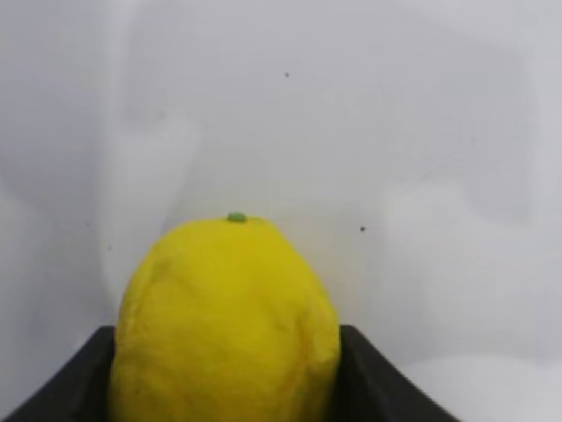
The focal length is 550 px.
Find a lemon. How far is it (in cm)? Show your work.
Position in the image: (224, 364)
Opposite edges: (112, 366), (332, 387)
Apparent size = √((332 - 112)² + (387 - 366)²) = 221 px
Physical size ≈ 4.1 cm
Distance from the camera = focal length · physical size / apparent size = 550 · 4.1 / 221 = 10.2 cm
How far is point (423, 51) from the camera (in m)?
0.120
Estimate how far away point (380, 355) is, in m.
0.102
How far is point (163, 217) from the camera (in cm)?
14.2
